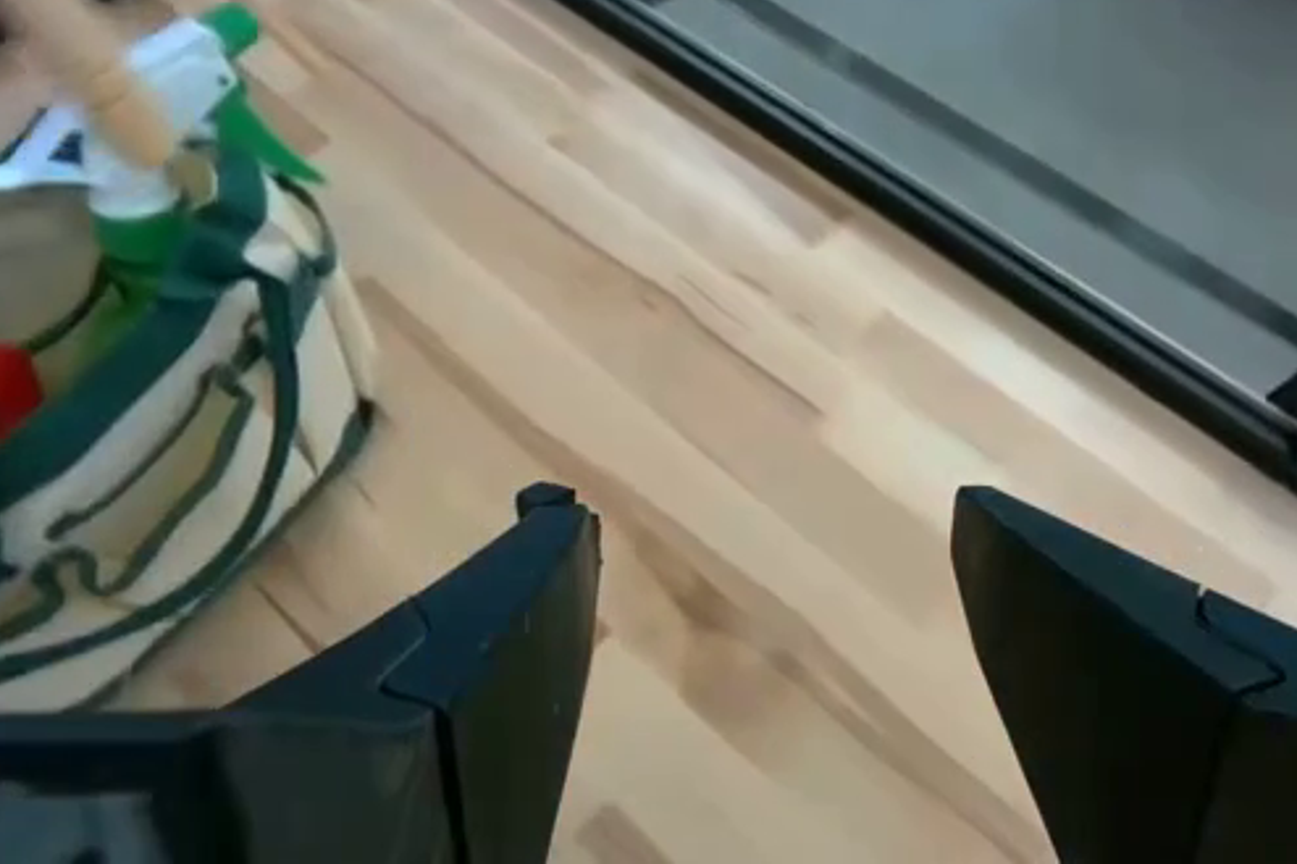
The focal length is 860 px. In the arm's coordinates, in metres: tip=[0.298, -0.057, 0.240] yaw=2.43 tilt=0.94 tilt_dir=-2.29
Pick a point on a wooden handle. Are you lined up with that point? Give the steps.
Wooden handle: pixel (72, 30)
Going straight down, the gripper lands at: (732, 803)
Error right in the picture ≈ -0.156 m
Error up in the picture ≈ 0.128 m
Picture right, in the arm's axes = (cos(yaw), sin(yaw)) = (cos(2.43), sin(2.43)) = (-0.757, 0.653)
Picture up, in the arm's axes = (-sin(yaw), cos(yaw)) = (-0.653, -0.757)
Move = error right × picture right + error up × picture up = -0.156 × (-0.757, 0.653) + 0.128 × (-0.653, -0.757) = (0.035, -0.199) m
New position = tip + move = (0.298, -0.057) + (0.035, -0.199) = (0.333, -0.256) m
Distance to move = √(0.035² + (-0.199)²) = 0.202 m
Lined up (within 0.02 m)? 0.202 ≥ 0.02, so no
